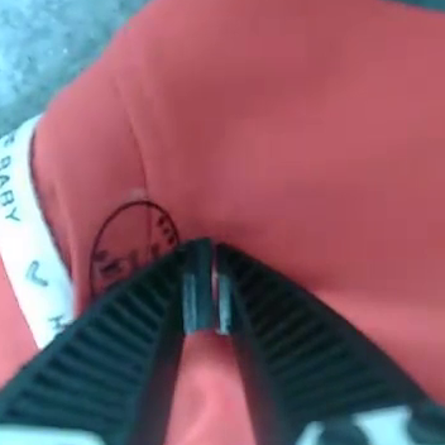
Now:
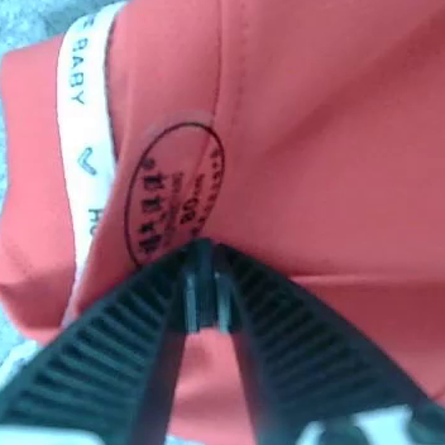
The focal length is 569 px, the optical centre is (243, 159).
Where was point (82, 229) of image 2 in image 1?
hidden
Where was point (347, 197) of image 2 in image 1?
hidden
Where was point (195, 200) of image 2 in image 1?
hidden
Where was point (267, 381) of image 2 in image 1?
on the gripper
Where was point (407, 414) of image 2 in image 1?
on the gripper
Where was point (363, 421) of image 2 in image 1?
on the gripper
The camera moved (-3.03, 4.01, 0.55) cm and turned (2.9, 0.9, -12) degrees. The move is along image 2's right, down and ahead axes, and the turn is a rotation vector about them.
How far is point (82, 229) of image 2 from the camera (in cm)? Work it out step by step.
Match in image 1: hidden, so can't triangulate
Depth by eye ~ 12.0 cm
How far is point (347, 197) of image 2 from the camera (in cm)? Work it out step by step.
Match in image 1: hidden, so can't triangulate
Depth by eye ~ 12.0 cm
